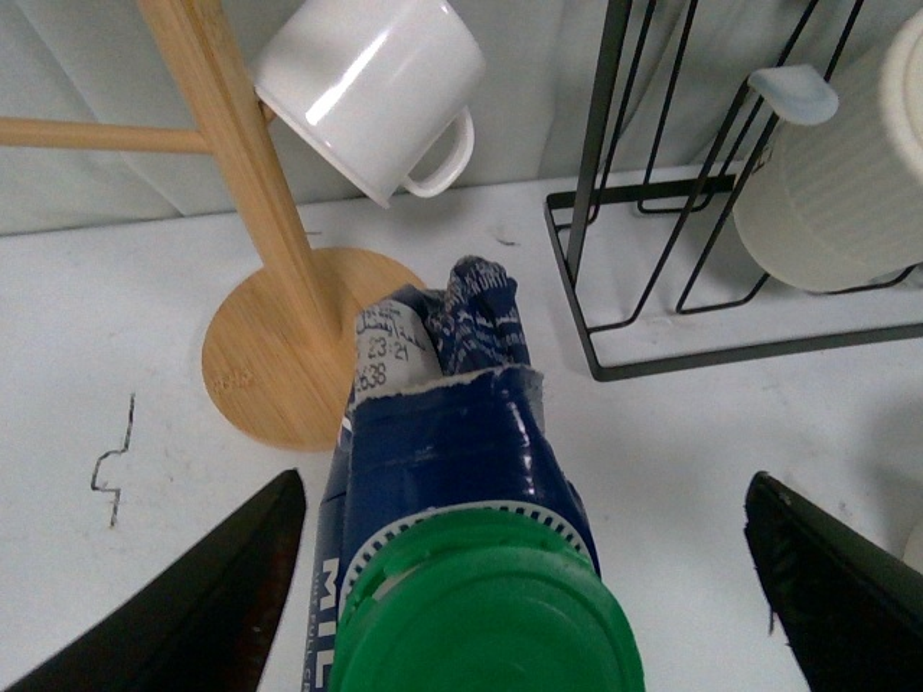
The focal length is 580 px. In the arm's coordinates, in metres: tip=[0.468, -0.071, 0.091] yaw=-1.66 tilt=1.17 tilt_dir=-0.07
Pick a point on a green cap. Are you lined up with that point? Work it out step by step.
Green cap: at (482, 614)
Going straight down, the gripper lands at: (511, 475)
Error right in the image: about -0.006 m
Error up in the image: about -0.032 m
Image right, in the arm's axes = (cos(yaw), sin(yaw)) = (cos(-1.66), sin(-1.66)) = (-0.089, -0.996)
Image up, in the arm's axes = (-sin(yaw), cos(yaw)) = (0.996, -0.089)
Move = error right * image right + error up * image up = -0.006 * (-0.089, -0.996) + (-0.032) * (0.996, -0.089) = (-0.031, 0.009) m
Goal = tip + move = (0.468, -0.071) + (-0.031, 0.009) = (0.437, -0.062) m
Distance to move = sqrt((-0.031)^2 + 0.009^2) = 0.032 m
Lined up (within 0.02 m)? 0.032 >= 0.02, so no
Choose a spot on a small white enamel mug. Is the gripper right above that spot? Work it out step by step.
Small white enamel mug: at (378, 90)
Going straight down, the gripper lands at: (511, 475)
Error right in the image: about -0.038 m
Error up in the image: about 0.143 m
Image right, in the arm's axes = (cos(yaw), sin(yaw)) = (cos(-1.66), sin(-1.66)) = (-0.089, -0.996)
Image up, in the arm's axes = (-sin(yaw), cos(yaw)) = (0.996, -0.089)
Move = error right * image right + error up * image up = -0.038 * (-0.089, -0.996) + 0.143 * (0.996, -0.089) = (0.146, 0.025) m
Goal = tip + move = (0.468, -0.071) + (0.146, 0.025) = (0.614, -0.046) m
Distance to move = sqrt(0.146^2 + 0.025^2) = 0.148 m
Lined up (within 0.02 m)? 0.148 >= 0.02, so no
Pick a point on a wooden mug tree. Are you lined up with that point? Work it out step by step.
Wooden mug tree: at (266, 212)
Going straight down, the gripper lands at: (511, 475)
Error right in the image: about -0.084 m
Error up in the image: about 0.129 m
Image right, in the arm's axes = (cos(yaw), sin(yaw)) = (cos(-1.66), sin(-1.66)) = (-0.089, -0.996)
Image up, in the arm's axes = (-sin(yaw), cos(yaw)) = (0.996, -0.089)
Move = error right * image right + error up * image up = -0.084 * (-0.089, -0.996) + 0.129 * (0.996, -0.089) = (0.136, 0.072) m
Goal = tip + move = (0.468, -0.071) + (0.136, 0.072) = (0.604, 0.001) m
Distance to move = sqrt(0.136^2 + 0.072^2) = 0.154 m
Lined up (within 0.02 m)? 0.154 >= 0.02, so no
